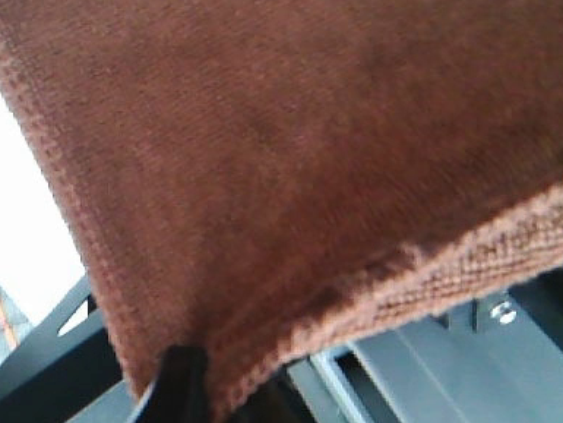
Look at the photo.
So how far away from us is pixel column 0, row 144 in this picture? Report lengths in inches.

about 16.0 inches

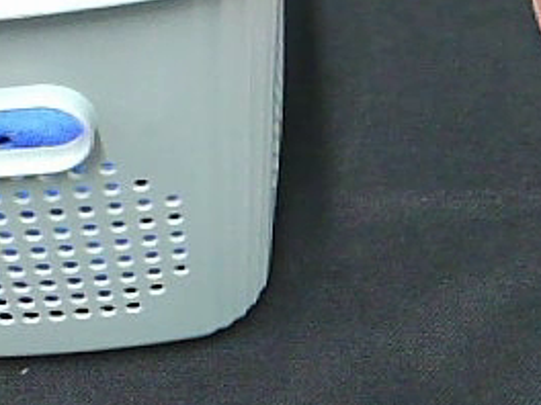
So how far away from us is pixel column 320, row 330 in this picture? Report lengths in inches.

about 17.0 inches

